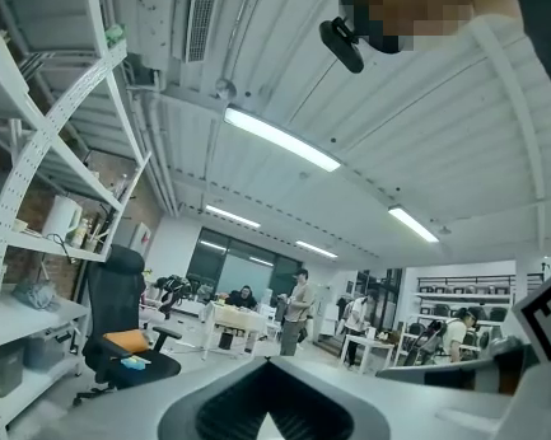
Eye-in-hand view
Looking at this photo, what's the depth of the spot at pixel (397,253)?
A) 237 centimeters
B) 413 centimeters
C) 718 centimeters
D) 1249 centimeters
B
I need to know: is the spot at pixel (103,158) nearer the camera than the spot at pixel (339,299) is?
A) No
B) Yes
B
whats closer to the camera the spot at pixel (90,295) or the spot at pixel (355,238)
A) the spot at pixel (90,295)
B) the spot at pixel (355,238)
A
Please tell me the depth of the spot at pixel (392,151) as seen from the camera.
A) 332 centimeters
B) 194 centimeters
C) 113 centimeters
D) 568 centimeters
B
